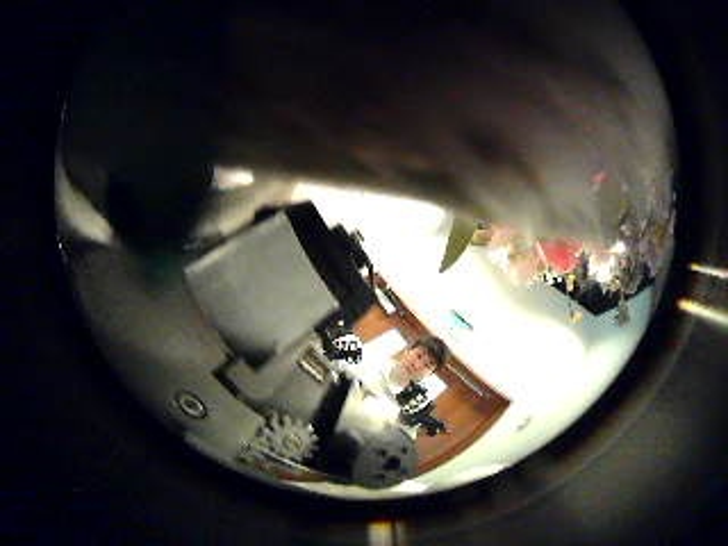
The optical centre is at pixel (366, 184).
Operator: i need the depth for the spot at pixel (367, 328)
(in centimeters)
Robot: About 116.2 cm.
